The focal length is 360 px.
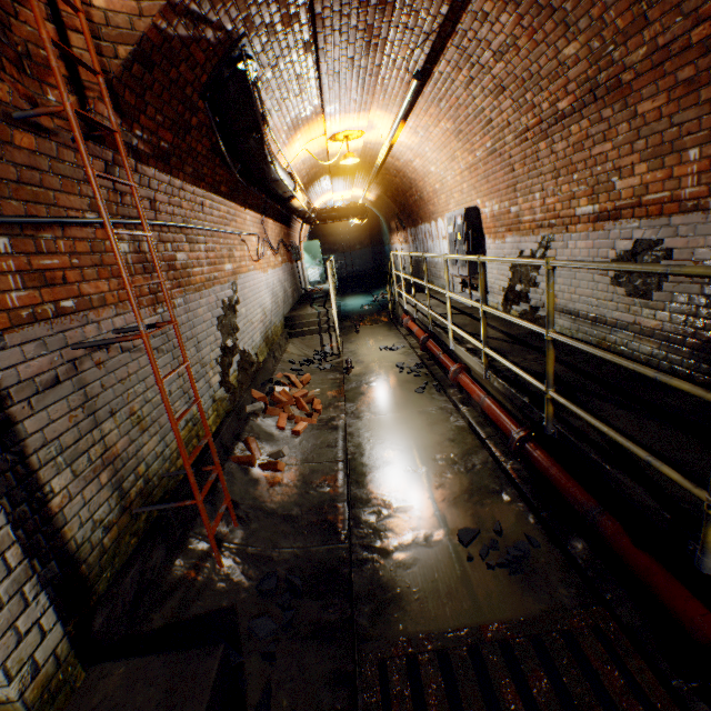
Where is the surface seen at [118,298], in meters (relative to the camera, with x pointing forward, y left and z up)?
(2.74, 1.83, 0.44)

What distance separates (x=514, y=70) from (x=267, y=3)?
2.67 meters

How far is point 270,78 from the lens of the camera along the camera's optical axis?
14.4ft

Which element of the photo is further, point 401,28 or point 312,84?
point 312,84

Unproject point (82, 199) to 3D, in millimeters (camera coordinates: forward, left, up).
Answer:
(2422, 1858, 1063)

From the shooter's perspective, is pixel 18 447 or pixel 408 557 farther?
pixel 408 557

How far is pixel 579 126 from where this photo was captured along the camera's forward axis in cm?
368

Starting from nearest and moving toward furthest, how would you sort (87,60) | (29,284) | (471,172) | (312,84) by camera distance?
1. (29,284)
2. (87,60)
3. (312,84)
4. (471,172)

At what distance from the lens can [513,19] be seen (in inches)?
134

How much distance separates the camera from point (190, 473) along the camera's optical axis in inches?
98.9

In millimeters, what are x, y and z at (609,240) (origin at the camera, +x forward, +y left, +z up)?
(3705, -2646, 1198)

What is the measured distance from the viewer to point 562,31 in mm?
3174

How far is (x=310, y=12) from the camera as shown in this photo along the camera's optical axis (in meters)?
3.64

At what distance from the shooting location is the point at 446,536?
10.2ft

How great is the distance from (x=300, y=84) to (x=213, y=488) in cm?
535

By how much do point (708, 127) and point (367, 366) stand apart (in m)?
6.04

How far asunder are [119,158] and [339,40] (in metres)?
2.89

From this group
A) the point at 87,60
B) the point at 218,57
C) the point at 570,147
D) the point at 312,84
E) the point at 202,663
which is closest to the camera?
the point at 202,663

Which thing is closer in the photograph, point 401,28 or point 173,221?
point 173,221

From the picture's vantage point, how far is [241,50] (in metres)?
3.49

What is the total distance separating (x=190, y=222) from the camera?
418 centimetres

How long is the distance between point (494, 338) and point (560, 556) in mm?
2932

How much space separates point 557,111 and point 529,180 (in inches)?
42.2
